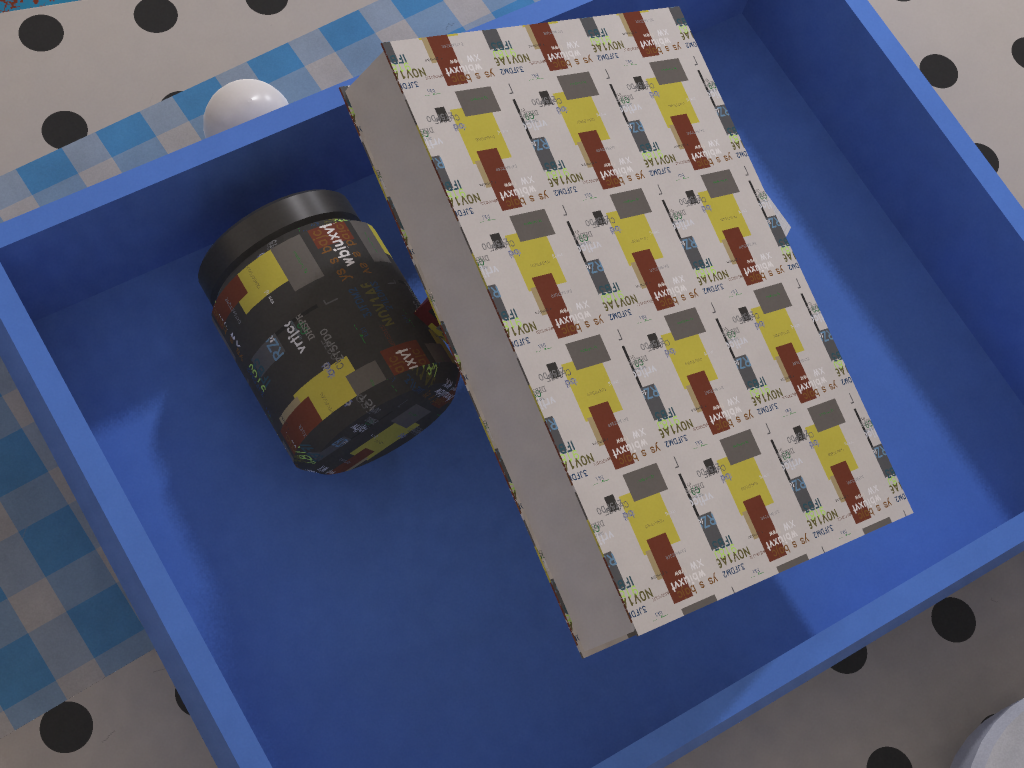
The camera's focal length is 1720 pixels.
The jar at [326, 331] appears at a camera distance of 66.3cm.
In camera coordinates, the surface at [410, 278] has a depth of 76.2cm.
Of the surface at [923, 405] and the book at [622, 312], the one sitting further away is the surface at [923, 405].
